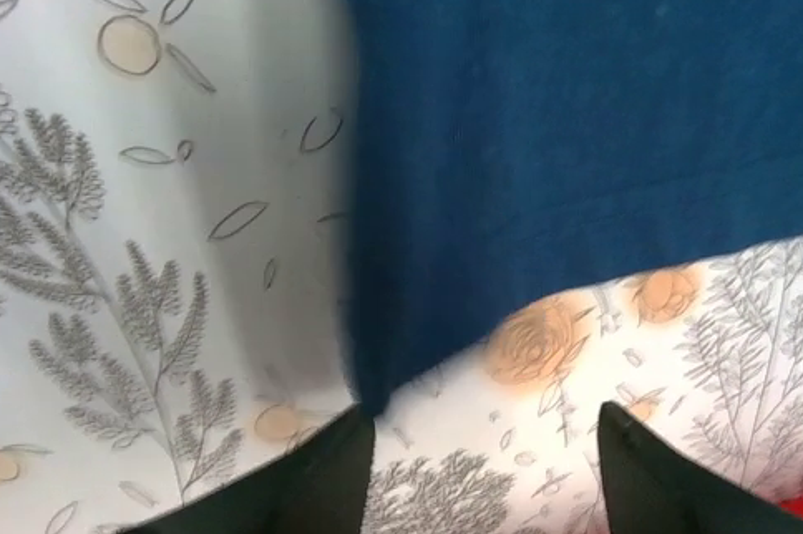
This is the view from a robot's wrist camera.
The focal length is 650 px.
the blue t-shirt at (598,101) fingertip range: 2.8 inches.
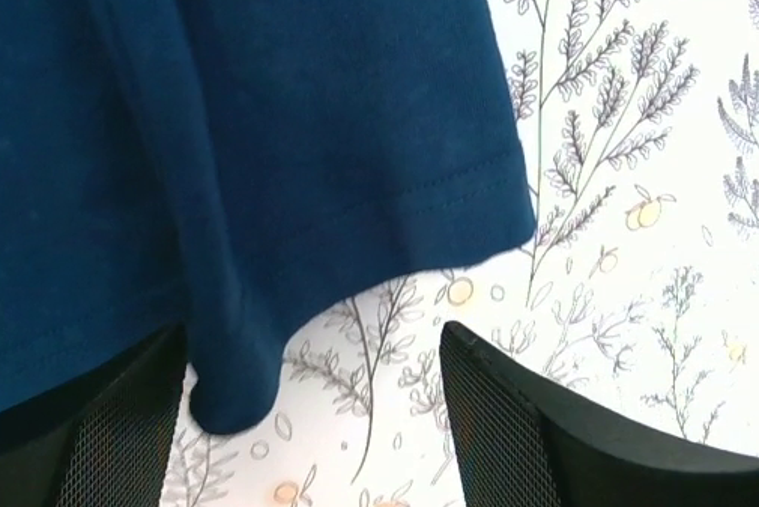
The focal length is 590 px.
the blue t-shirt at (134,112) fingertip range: 2.7 inches.
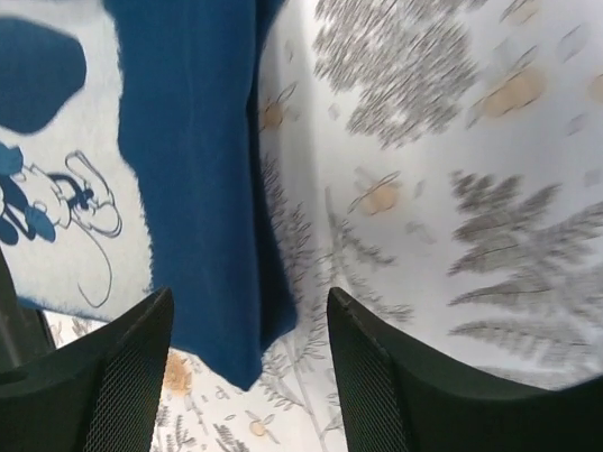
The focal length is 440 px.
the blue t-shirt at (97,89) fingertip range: 5.0 inches.
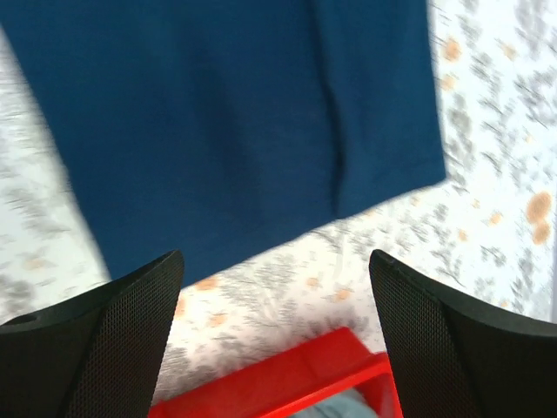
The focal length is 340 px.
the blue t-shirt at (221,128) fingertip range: 6.0 inches.
